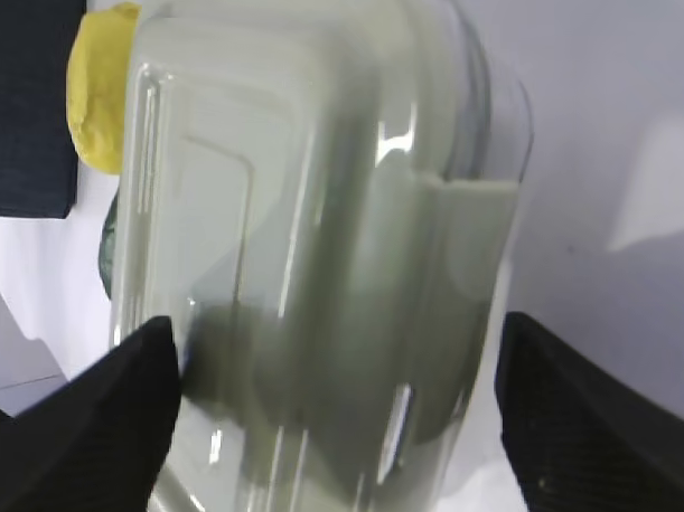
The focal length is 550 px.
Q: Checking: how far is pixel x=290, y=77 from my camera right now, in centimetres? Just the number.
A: 8.6
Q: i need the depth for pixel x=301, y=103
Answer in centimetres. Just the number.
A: 8.4
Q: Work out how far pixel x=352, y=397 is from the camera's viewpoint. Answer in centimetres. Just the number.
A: 9.3
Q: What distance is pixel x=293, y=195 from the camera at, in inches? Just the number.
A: 3.5
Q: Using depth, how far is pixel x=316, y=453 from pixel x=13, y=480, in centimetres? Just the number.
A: 4.8
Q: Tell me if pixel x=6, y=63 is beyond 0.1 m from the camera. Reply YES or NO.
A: YES
